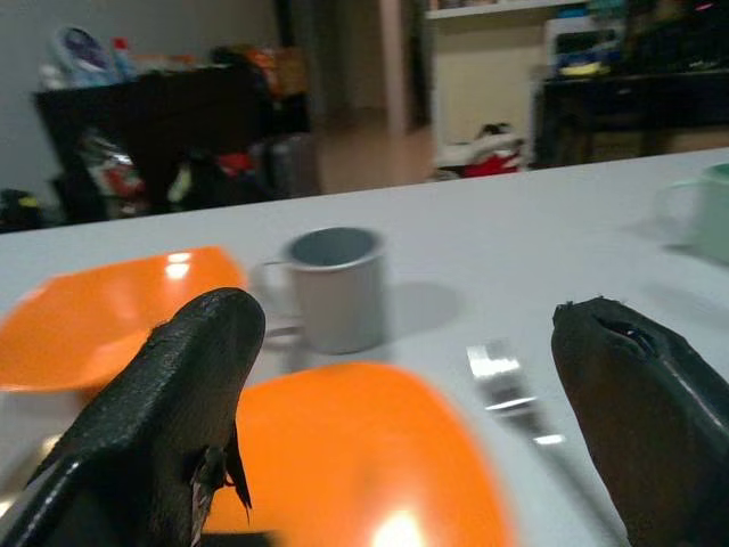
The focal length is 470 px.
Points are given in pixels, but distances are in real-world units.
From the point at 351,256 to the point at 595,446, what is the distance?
301mm

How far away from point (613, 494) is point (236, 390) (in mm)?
70

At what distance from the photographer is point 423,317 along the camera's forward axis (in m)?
0.400

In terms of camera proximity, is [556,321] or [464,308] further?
[464,308]

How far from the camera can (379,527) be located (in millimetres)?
225

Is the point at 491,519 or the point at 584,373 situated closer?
the point at 584,373

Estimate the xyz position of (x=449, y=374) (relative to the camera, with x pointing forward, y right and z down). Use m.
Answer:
(0.327, 0.056, 0.070)

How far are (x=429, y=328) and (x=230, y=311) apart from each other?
30.9 cm

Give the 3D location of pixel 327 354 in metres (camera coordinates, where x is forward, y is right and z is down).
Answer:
(0.357, -0.033, 0.061)

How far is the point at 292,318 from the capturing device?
0.403 m

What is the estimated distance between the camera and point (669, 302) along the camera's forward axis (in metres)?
0.385

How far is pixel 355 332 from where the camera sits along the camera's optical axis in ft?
1.137

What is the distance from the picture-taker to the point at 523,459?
257 mm

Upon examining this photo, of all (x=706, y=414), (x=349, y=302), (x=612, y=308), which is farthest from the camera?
(x=349, y=302)

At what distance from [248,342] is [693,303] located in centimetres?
40.8

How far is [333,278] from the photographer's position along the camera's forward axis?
1.043ft

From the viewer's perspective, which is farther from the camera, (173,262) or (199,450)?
(173,262)

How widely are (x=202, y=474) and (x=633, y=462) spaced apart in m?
0.067

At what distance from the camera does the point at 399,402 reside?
11.21 inches

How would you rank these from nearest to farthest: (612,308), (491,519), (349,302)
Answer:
(612,308), (491,519), (349,302)

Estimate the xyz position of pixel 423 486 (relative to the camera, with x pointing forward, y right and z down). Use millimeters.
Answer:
(239, 27, 109)

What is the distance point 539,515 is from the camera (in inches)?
8.99

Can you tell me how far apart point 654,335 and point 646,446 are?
0.017m
